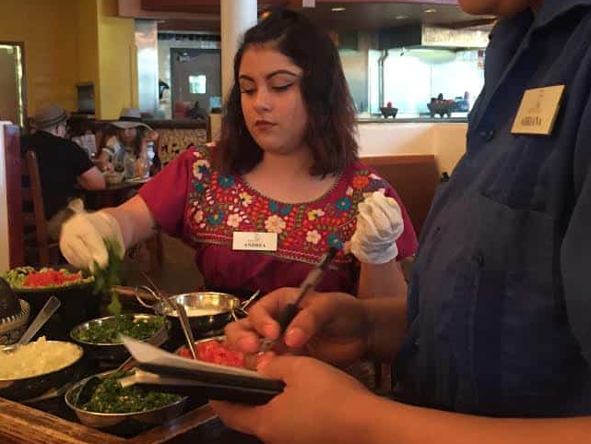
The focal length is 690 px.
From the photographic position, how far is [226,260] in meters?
1.94

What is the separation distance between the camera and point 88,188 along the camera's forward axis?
15.2ft

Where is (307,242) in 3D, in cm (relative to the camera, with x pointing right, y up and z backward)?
(3, -5, -189)

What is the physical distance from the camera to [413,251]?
190cm

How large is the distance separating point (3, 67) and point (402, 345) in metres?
9.24

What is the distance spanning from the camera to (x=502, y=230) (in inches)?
22.4

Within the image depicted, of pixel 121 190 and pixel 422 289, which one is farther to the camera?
pixel 121 190

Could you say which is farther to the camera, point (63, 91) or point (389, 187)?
point (63, 91)

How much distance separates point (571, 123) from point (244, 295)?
129 cm

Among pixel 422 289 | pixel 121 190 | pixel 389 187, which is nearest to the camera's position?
pixel 422 289

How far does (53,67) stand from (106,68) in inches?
55.8

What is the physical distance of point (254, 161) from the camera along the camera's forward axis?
206 centimetres

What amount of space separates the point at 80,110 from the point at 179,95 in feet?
4.39

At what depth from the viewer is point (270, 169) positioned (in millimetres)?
2029

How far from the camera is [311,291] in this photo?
1007 millimetres

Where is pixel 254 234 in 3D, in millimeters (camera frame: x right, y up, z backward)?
(-115, -32, -1910)

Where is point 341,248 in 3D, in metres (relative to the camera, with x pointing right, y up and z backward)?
(0.12, -0.07, -1.87)

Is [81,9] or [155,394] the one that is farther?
[81,9]

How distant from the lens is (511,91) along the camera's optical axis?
26.6 inches

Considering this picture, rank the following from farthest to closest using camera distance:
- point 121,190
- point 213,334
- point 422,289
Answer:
point 121,190 → point 213,334 → point 422,289

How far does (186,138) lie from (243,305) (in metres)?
5.72

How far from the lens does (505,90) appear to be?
682 millimetres

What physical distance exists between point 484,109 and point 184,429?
0.52 metres
